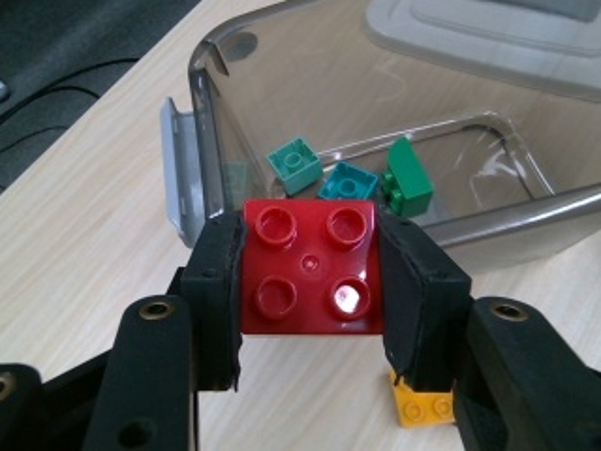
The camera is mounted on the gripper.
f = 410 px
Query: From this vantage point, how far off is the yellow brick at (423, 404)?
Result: about 23.5 cm
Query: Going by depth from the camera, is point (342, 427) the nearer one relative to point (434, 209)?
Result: yes
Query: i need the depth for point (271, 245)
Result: about 9.9 cm
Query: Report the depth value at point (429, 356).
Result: about 7.8 cm
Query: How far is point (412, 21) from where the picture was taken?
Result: about 25.5 cm
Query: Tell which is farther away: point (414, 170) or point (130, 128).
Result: point (130, 128)
